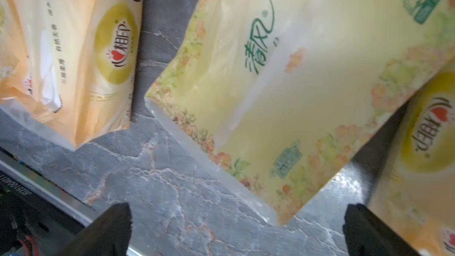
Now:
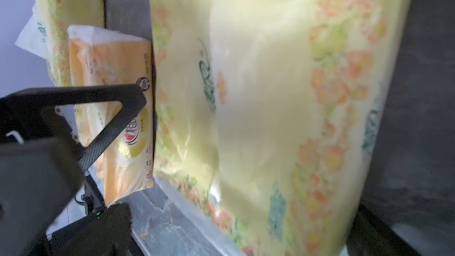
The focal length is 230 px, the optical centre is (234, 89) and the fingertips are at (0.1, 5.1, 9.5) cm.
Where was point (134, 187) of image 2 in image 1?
[112, 126]
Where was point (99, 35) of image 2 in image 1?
out of view
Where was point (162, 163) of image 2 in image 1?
[160, 91]
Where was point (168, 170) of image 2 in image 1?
[164, 99]
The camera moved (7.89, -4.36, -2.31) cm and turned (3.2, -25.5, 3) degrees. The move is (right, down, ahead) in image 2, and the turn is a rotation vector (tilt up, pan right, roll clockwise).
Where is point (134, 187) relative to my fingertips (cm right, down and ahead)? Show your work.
Match in image 1: (112, 126)
Lens distortion: small
With the camera's turn undone = (112, 126) rotated by (-3.2, 25.5, -3) degrees = (226, 138)
Parallax in x = 226 − 134 = 92 px
Pixels from centre = 226 − 234 = -8 px
Depth = (focal length × move right − pixels from centre × move ahead) / parallax = (230 × 7.89 − (-8) × (-2.31)) / 92 = (1814.7 − 18.48) / 92 = 1796.22 / 92 = 19.5 cm
Right of the camera ≈ -8.4 cm
Down from the camera ≈ 7.8 cm
From the fingertips = (right, down, depth) − fingertips = (-8.4, 7.8, 19.5) − (0.1, 5.1, 9.5) = (-8.5, 2.7, 10.0) cm
Between the fingers? no
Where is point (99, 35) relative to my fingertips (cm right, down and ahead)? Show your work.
Match in image 1: out of view, so can't triangulate
Depth by eye ≈ 17.2 cm
Right of the camera ≈ -10.1 cm
Down from the camera ≈ -3.7 cm
From the fingertips = (right, down, depth) − fingertips = (-10.1, -3.7, 17.2) − (0.1, 5.1, 9.5) = (-10.2, -8.8, 7.7) cm
Between the fingers? no
